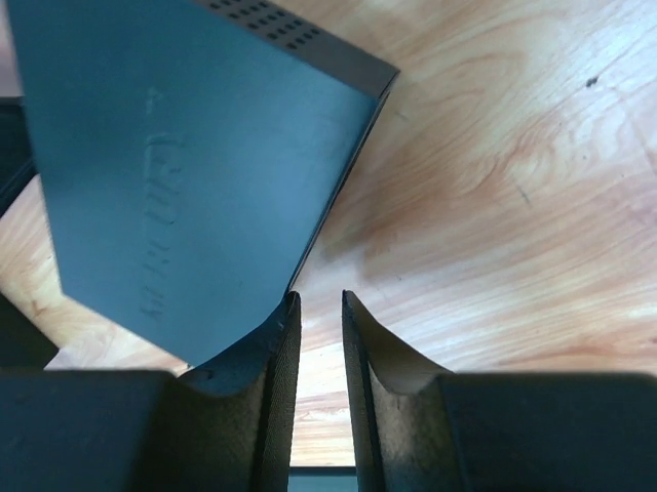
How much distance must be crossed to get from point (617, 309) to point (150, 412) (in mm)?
141

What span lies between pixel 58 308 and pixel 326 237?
0.221 metres

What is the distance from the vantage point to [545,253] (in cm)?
12.0

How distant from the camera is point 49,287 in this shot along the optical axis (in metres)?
0.250

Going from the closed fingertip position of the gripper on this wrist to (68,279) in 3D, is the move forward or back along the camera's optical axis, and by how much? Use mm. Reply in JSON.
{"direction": "forward", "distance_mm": 30}

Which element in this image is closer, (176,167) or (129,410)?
(129,410)

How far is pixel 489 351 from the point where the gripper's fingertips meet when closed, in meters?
0.069

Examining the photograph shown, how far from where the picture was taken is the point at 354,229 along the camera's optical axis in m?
0.140

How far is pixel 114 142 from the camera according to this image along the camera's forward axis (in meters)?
0.118

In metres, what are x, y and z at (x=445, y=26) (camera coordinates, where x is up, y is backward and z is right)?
(0.052, -0.093, 0.029)

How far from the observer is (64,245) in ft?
0.534

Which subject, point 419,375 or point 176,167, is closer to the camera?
point 419,375

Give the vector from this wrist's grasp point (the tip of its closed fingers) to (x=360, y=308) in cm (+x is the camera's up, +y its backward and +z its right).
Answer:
(0.1, 2.8, 1.2)

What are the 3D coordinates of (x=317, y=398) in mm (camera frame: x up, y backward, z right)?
(-86, -221, -4)

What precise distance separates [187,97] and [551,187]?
0.099 metres

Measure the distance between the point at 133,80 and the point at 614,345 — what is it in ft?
0.553

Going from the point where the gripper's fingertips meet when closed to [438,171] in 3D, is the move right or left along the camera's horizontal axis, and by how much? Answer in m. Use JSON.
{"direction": "right", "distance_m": 0.035}

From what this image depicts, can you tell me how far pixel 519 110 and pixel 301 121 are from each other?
0.181 feet

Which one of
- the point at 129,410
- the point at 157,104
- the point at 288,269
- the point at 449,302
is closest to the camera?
the point at 129,410

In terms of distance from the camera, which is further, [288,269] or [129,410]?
[288,269]

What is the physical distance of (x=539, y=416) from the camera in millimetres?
31

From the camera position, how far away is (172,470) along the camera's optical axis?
0.034 m

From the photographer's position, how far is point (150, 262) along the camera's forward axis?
149 mm

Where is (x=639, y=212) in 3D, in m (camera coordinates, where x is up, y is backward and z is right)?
(0.008, -0.104, 0.084)

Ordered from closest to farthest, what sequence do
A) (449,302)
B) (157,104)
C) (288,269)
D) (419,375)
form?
(419,375) < (157,104) < (288,269) < (449,302)

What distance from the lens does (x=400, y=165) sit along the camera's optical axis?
11.9cm

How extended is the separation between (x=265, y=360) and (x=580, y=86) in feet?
0.310
